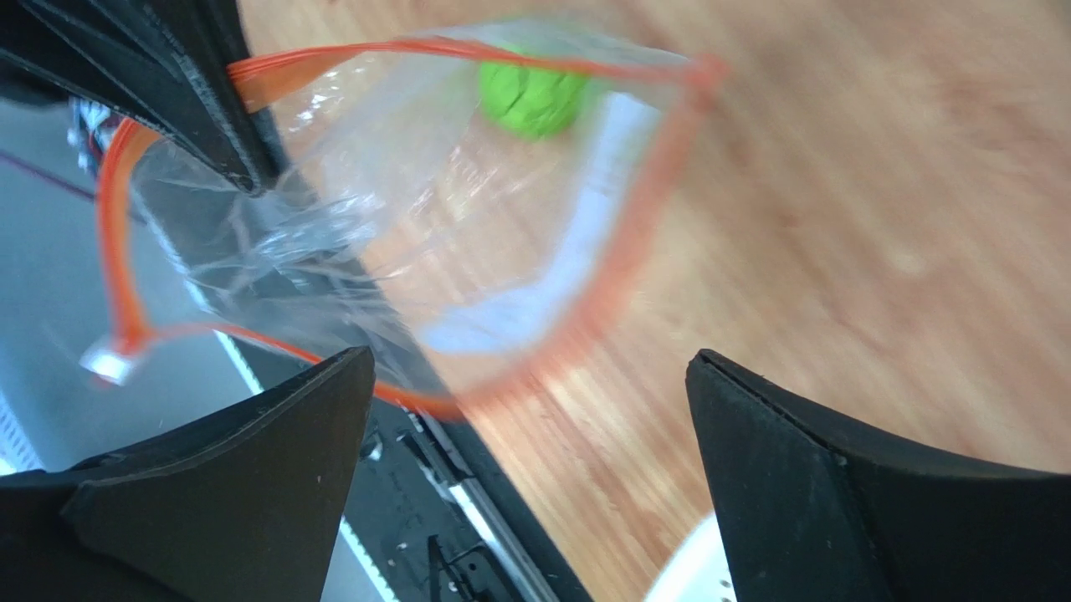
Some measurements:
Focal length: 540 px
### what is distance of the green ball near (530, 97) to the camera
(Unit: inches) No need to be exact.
14 in.

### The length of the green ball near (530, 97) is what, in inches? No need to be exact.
3 in.

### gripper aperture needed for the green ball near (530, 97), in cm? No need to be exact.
4 cm.

